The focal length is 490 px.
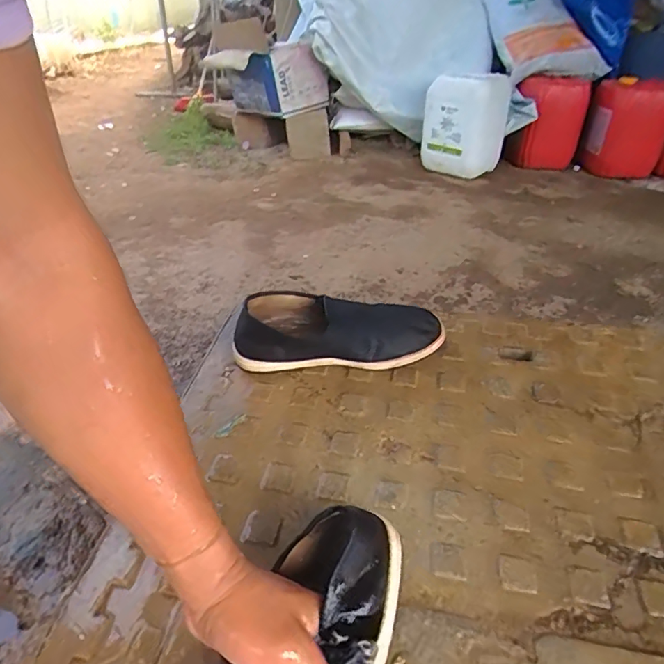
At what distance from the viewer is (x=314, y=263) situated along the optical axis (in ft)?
4.50

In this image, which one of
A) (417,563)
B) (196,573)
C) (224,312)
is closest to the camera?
(196,573)

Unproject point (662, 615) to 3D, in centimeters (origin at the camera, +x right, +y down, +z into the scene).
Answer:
(24.9, 21.4, 37.3)

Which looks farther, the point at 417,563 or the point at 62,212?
the point at 417,563

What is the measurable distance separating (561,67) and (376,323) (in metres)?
1.51

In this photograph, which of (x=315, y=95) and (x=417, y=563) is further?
(x=315, y=95)

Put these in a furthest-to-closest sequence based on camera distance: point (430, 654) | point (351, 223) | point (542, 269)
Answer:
point (351, 223) > point (542, 269) > point (430, 654)

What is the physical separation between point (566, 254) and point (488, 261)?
8.58 inches

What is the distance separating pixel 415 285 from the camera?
1269 millimetres

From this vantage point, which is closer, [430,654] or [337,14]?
[430,654]

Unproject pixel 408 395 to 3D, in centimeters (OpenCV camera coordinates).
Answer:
(8.8, 7.3, 56.3)

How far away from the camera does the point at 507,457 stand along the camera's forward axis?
49.2 cm

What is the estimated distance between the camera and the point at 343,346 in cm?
56.8

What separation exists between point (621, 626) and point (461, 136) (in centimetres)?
206.3

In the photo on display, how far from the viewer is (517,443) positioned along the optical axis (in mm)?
506

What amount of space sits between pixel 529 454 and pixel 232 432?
305 mm

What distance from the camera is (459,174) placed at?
207.3cm

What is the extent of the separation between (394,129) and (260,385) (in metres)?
2.28

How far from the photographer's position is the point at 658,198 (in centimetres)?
154.3

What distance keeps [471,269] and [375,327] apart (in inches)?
33.41

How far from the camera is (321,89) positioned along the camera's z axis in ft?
8.38

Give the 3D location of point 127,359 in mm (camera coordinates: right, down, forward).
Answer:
(-118, 16, 285)

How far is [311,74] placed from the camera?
2.53 m
